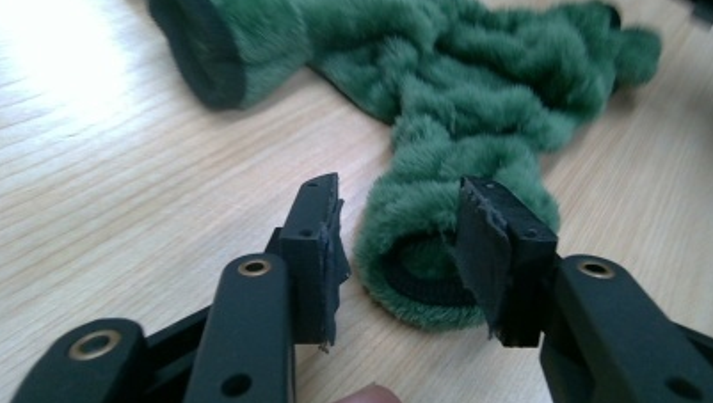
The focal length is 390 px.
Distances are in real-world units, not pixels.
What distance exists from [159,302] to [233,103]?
3.03 inches

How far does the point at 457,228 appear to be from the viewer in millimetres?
103

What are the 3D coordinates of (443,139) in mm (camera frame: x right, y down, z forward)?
(34, -24, 148)

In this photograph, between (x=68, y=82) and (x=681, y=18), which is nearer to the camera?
(x=68, y=82)

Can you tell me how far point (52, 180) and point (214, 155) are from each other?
47 millimetres

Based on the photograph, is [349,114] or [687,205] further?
[687,205]

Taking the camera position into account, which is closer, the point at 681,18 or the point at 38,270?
the point at 38,270

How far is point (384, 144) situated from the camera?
16.0 cm

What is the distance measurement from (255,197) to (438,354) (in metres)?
0.076

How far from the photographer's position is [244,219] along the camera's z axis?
0.124m

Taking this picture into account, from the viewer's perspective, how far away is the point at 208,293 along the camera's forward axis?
0.355ft

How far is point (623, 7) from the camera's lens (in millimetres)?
333

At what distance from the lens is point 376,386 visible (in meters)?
0.104

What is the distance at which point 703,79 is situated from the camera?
0.936 ft

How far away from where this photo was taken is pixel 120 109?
0.450 feet

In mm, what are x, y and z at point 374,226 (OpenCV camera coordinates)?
(5, 7, 109)

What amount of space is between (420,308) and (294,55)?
11.2 cm

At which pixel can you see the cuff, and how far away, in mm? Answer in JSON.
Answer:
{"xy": [429, 281], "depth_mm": 107}
